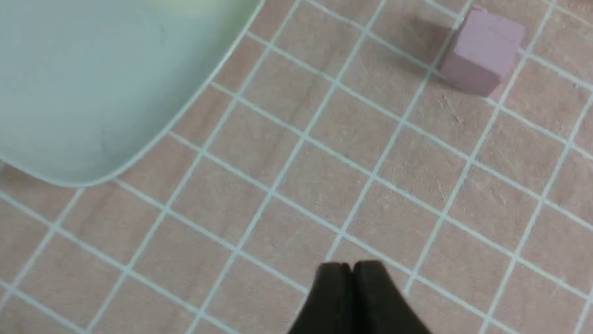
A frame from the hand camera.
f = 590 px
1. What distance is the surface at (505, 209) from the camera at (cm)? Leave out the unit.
35.0
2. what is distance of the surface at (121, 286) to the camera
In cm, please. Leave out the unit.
34.4
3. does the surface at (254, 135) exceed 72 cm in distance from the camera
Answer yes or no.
No
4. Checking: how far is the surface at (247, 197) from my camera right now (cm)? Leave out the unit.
35.3
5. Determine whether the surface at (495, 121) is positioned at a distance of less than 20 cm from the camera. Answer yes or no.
No
